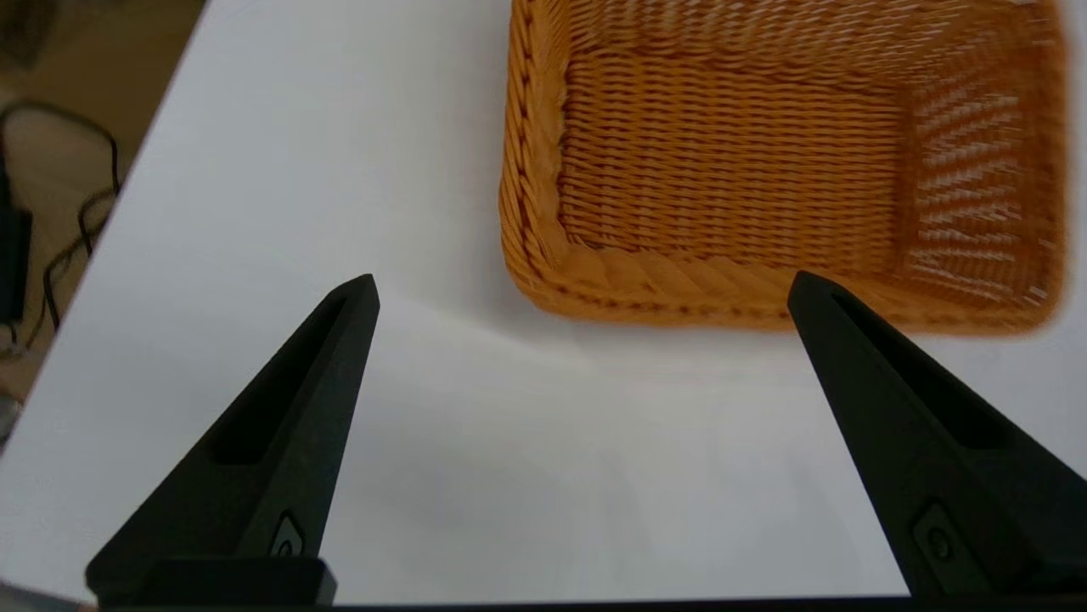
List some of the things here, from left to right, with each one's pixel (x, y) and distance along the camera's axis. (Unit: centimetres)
1. black power adapter: [15, 224]; 92.0 cm
2. brown wicker basket: [667, 161]; 34.9 cm

